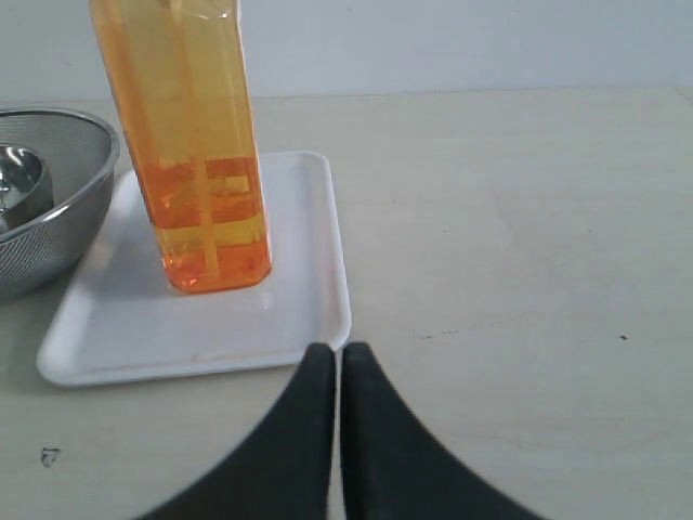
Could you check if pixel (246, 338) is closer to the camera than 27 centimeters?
No.
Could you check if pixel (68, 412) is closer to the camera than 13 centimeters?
No.
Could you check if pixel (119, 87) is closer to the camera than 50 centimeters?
Yes.
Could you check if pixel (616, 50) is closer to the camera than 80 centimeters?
Yes.
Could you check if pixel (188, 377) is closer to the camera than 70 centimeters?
Yes.
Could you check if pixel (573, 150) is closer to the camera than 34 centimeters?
No.
